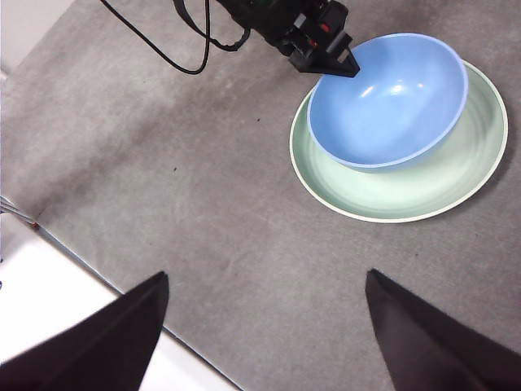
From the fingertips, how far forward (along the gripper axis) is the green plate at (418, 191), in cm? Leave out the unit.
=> 21.7
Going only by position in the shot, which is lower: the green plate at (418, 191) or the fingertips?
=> the fingertips
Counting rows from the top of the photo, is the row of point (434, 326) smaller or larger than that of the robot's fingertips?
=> larger
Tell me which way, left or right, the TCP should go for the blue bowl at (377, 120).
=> right
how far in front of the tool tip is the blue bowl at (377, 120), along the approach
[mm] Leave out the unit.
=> 282
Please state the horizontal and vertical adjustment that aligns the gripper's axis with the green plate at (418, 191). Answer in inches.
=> right: 5.6 / down: 2.0
